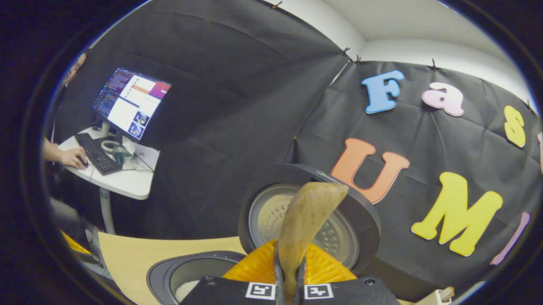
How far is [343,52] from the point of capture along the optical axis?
3.319 ft

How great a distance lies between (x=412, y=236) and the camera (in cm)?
40.3

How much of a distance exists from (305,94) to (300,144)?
0.343 m

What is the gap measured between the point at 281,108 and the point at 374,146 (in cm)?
53.1

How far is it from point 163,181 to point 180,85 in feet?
2.155

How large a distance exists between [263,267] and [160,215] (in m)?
1.144

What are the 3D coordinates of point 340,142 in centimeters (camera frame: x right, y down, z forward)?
(35.1, -6.9, 84.3)

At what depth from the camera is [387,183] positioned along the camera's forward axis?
0.592 metres

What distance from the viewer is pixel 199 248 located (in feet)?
1.184

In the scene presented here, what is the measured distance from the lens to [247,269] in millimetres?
82

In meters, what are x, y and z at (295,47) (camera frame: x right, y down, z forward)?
(0.124, -0.742, 0.878)

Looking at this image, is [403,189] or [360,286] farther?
[403,189]

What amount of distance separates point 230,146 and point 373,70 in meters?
1.110

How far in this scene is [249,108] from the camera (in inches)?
35.73

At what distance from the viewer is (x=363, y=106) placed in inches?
34.02

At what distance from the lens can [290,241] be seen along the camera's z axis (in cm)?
8.9

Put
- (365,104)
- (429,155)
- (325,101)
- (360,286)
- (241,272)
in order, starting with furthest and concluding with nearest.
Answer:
1. (325,101)
2. (365,104)
3. (429,155)
4. (241,272)
5. (360,286)

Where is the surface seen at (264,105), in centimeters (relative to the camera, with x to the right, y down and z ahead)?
(-4.0, -29.5, 91.2)

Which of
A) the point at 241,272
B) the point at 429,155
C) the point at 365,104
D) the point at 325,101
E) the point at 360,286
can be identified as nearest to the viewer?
the point at 360,286

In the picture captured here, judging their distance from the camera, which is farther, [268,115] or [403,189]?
[268,115]

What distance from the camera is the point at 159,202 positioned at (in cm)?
88.6

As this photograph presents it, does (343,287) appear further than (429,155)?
No

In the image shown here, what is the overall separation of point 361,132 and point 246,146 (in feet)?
1.969
